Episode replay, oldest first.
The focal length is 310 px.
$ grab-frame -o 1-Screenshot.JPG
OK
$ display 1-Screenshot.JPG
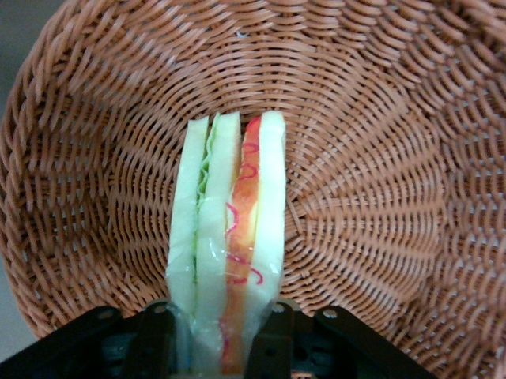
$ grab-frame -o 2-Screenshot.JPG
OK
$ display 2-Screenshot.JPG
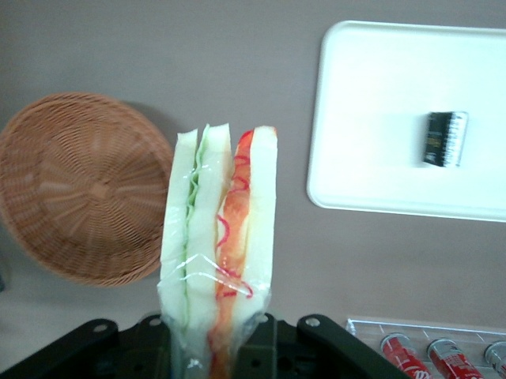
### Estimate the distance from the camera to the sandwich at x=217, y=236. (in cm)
12.6 cm

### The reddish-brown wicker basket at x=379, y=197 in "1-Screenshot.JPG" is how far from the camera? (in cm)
18.4 cm

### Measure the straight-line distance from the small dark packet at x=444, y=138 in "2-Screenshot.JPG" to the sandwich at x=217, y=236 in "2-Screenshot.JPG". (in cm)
39.8 cm

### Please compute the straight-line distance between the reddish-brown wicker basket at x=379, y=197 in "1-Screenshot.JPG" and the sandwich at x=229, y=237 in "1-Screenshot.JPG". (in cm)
10.6 cm

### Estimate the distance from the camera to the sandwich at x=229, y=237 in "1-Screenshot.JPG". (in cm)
12.4 cm

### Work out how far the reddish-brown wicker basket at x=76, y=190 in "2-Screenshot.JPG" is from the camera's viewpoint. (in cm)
49.0 cm

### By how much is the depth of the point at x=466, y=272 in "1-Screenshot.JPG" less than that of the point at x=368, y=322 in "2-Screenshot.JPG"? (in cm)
35.3 cm

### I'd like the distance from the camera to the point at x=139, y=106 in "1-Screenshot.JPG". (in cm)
19.0 cm

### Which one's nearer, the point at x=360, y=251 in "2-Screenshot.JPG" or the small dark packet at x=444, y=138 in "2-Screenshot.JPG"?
the small dark packet at x=444, y=138 in "2-Screenshot.JPG"

